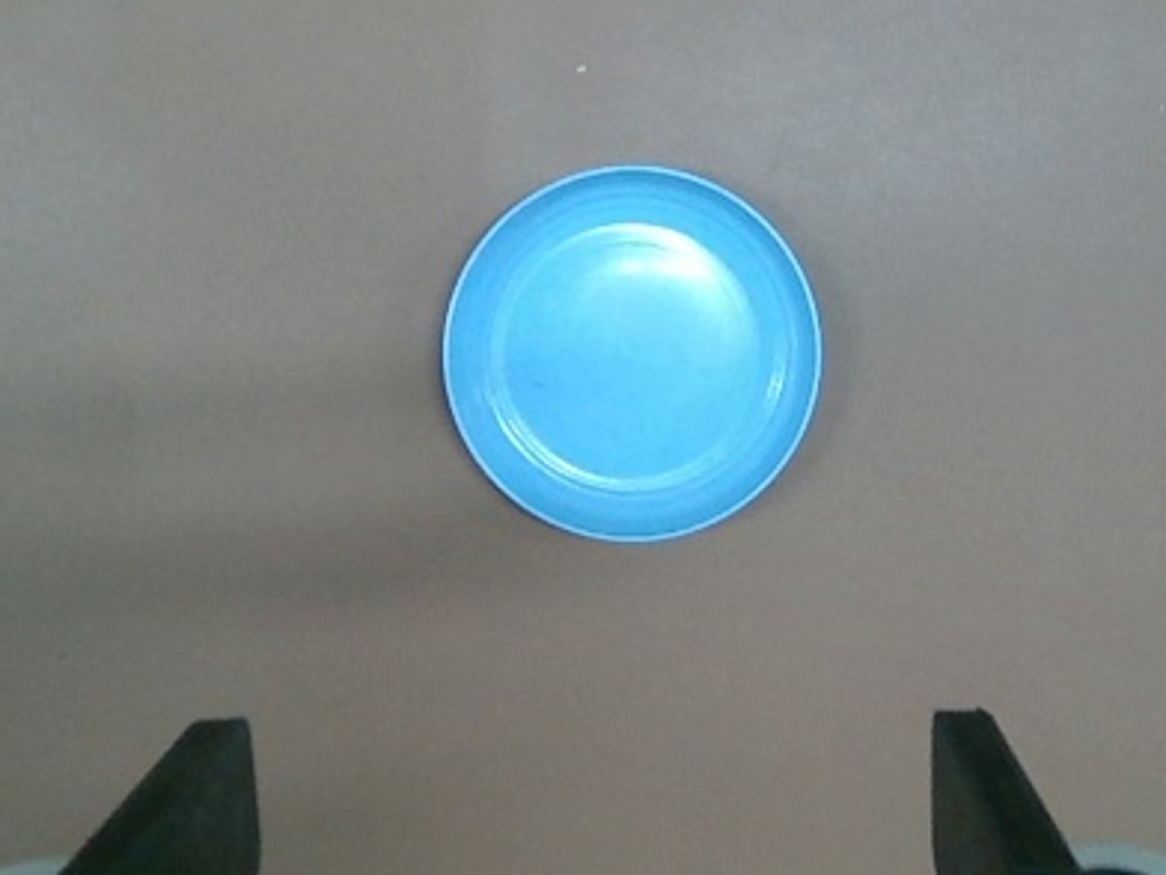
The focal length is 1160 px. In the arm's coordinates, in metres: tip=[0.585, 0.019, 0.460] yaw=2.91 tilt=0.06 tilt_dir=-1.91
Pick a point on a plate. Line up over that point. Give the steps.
Plate: at (635, 331)
Where the gripper would land: (637, 376)
Error right in the image ≈ 0.000 m
Error up in the image ≈ 0.024 m
Image right, in the arm's axes = (cos(yaw), sin(yaw)) = (cos(2.91), sin(2.91)) = (-0.973, 0.230)
Image up, in the arm's axes = (-sin(yaw), cos(yaw)) = (-0.230, -0.973)
Move = error right × image right + error up × image up = 0.000 × (-0.973, 0.230) + 0.024 × (-0.230, -0.973) = (-0.006, -0.023) m
New position = tip + move = (0.585, 0.019) + (-0.006, -0.023) = (0.579, -0.004) m
Length of the move = √((-0.006)² + (-0.023)²) = 0.024 m
Lined up to begin with (within 0.02 m)? 0.024 ≥ 0.02, so no
